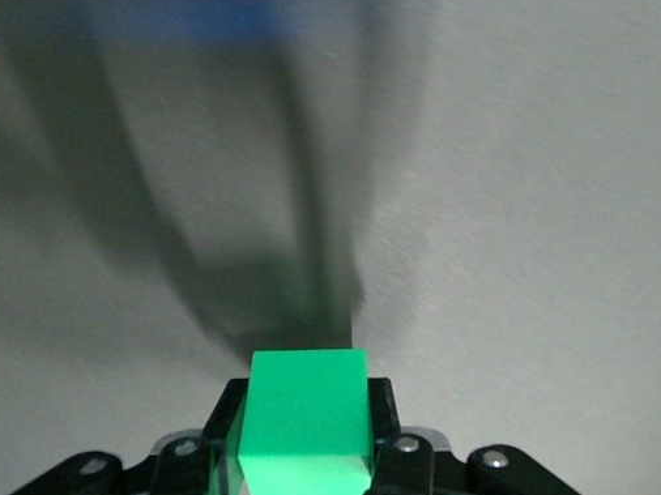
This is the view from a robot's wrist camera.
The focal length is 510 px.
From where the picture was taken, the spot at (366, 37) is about 0.105 m away.
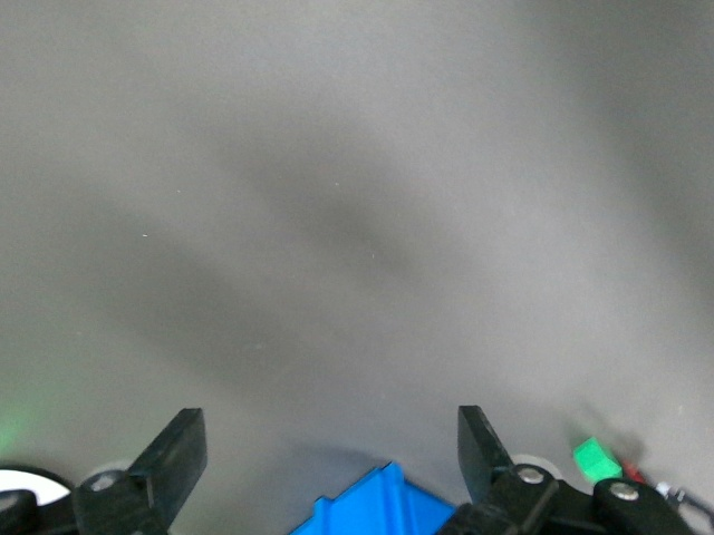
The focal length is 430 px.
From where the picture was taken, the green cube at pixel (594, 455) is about 0.549 m away.
